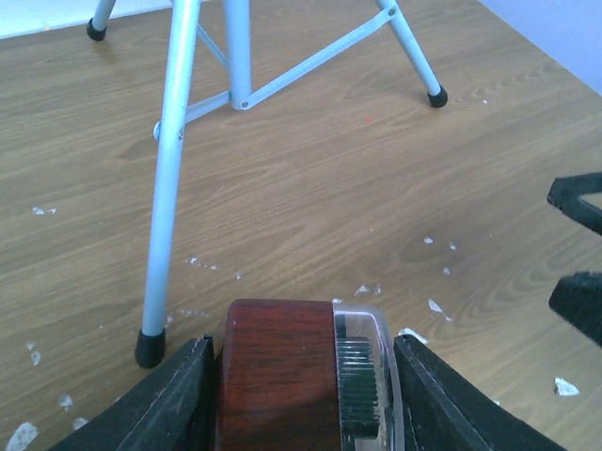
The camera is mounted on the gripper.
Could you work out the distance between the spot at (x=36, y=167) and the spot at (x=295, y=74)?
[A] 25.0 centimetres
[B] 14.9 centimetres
[A] 25.0 centimetres

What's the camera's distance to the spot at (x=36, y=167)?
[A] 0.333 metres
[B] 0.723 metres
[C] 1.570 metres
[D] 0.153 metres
[A] 0.333 metres

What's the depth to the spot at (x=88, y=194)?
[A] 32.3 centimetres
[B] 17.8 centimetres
[A] 32.3 centimetres

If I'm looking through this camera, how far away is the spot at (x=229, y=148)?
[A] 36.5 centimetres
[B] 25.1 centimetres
[A] 36.5 centimetres

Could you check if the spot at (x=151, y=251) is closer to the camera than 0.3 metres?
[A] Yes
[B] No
[A] Yes

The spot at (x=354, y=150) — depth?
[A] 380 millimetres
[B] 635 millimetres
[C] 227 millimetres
[A] 380 millimetres

